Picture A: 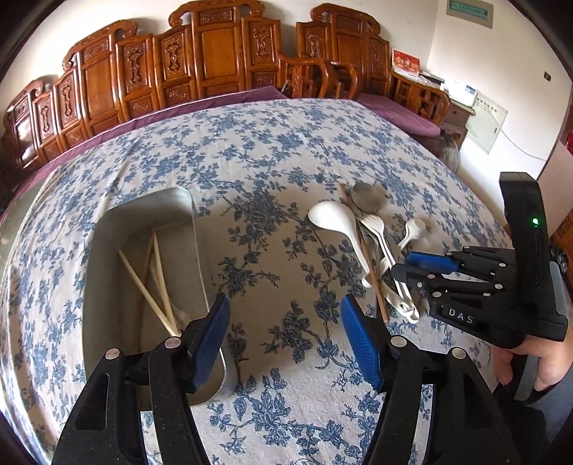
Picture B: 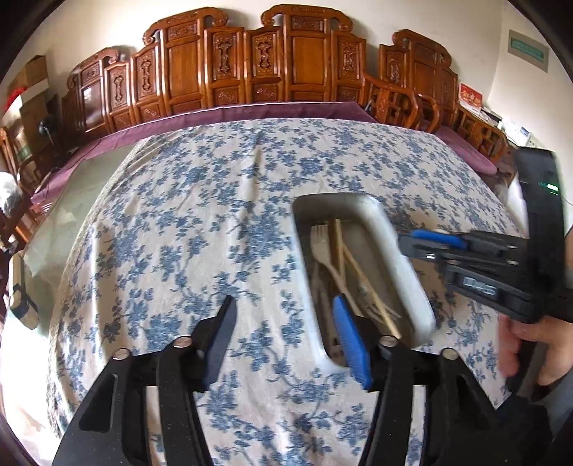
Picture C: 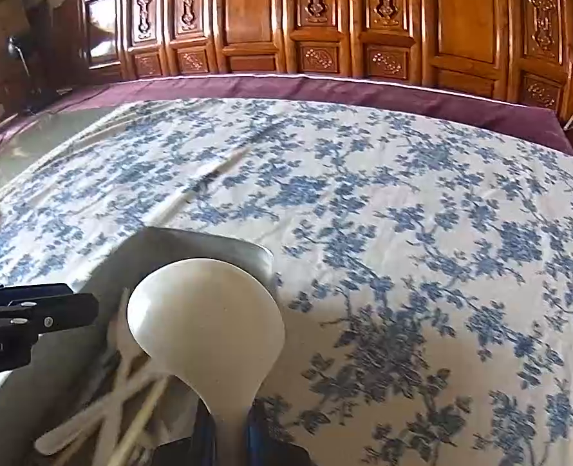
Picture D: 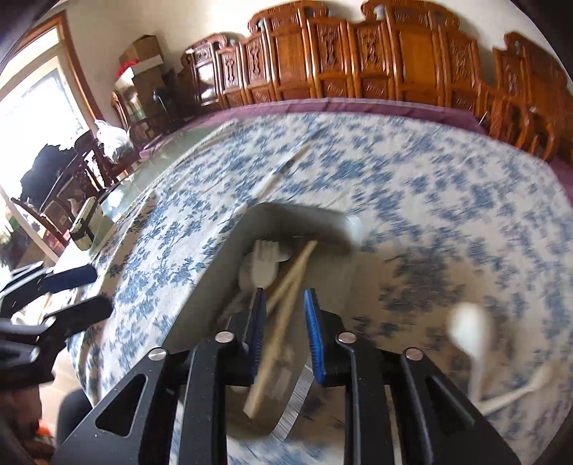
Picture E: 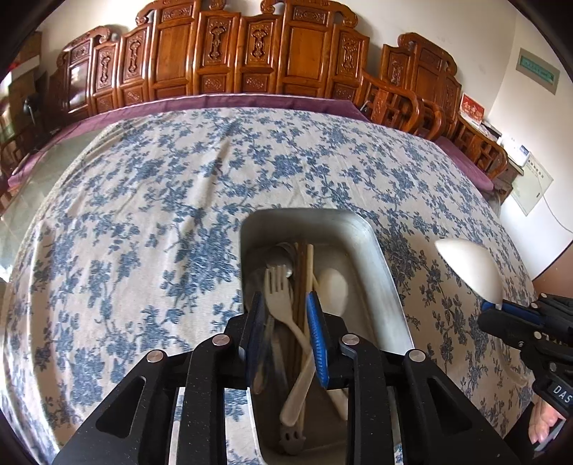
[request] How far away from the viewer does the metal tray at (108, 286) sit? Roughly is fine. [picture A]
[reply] Roughly 17 cm from the viewpoint.
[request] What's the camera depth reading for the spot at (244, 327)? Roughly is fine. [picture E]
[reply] Looks like 9 cm.
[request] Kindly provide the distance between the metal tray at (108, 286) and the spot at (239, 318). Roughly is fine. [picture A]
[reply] About 15 cm, straight-line.
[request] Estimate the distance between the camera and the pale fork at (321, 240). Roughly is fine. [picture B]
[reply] That's 27 cm.
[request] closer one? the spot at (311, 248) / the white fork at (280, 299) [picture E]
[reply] Looks like the white fork at (280, 299).
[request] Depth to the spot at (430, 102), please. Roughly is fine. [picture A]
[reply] 91 cm from the camera.
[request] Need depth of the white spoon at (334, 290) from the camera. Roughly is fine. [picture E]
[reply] Maybe 21 cm.
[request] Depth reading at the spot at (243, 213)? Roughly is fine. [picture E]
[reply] Roughly 26 cm.
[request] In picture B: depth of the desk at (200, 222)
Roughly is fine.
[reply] About 32 cm from the camera.
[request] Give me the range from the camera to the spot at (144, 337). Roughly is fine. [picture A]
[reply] 17 cm, roughly.
